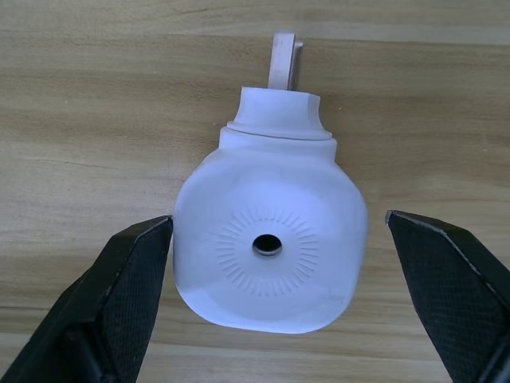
**Set the gripper width for the mosquito repellent heater: how wide is it (inches)? Tell me briefly.**
1.9 inches or so.

**Looking at this picture, how long is the mosquito repellent heater (inches)? Tell me briefly.**
around 3.5 inches

